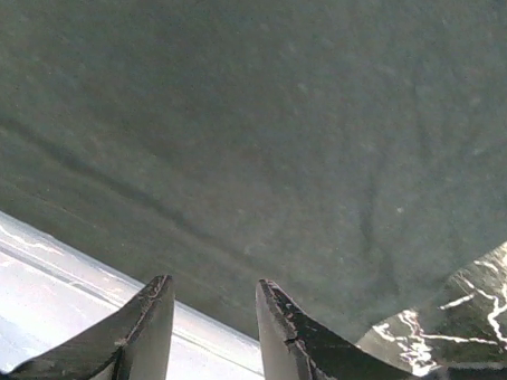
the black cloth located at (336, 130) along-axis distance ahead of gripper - 5cm
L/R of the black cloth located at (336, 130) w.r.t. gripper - Right
